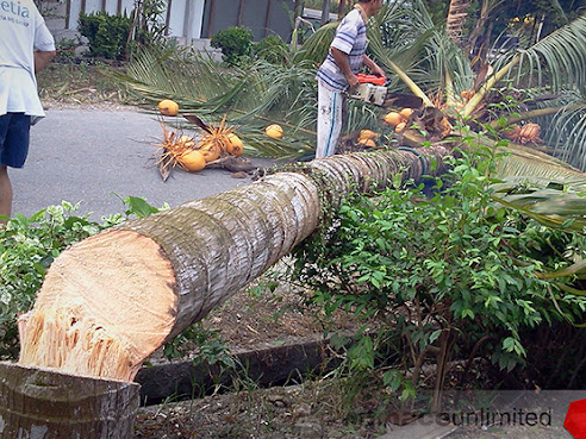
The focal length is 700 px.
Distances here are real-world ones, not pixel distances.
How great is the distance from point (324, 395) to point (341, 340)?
0.39 m

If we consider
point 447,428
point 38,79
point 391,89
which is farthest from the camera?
point 38,79

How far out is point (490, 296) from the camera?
221 cm

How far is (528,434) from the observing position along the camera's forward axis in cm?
280

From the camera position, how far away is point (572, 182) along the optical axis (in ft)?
11.6

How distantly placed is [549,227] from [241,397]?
145cm

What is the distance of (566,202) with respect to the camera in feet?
7.88

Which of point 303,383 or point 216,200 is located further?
point 303,383

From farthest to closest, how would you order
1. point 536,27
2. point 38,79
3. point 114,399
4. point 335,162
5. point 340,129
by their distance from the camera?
point 536,27 → point 38,79 → point 340,129 → point 335,162 → point 114,399

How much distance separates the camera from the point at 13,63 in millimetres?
3999

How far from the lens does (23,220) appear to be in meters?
2.56

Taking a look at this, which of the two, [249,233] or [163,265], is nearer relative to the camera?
[163,265]

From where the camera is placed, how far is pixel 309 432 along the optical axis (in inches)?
109

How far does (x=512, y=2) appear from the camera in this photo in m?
12.3

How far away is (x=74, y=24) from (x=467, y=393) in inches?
444

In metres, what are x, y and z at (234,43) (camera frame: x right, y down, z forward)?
(-1.16, -3.47, 13.65)

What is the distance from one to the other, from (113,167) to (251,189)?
14.2 feet

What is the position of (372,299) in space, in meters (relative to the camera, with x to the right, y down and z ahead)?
(0.30, 0.30, 2.65)

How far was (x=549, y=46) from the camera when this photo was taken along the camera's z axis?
5.95 meters

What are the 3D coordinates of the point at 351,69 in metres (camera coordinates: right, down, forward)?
(0.52, -1.33, 6.12)

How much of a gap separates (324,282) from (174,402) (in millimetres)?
817

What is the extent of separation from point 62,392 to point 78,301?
28 cm

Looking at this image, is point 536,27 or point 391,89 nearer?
point 391,89
